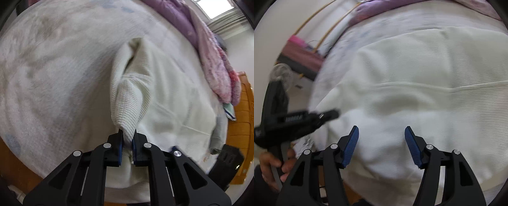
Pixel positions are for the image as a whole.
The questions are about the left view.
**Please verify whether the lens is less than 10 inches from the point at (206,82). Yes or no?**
no

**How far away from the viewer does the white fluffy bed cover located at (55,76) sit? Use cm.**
15.4 centimeters or so.

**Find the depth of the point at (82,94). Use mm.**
The depth is 175 millimeters.

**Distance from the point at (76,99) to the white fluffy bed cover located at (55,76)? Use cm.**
About 7.1 centimeters apart.

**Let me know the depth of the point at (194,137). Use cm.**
Looks like 30.0 centimeters.

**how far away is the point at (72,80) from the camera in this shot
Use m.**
About 0.169 meters from the camera.

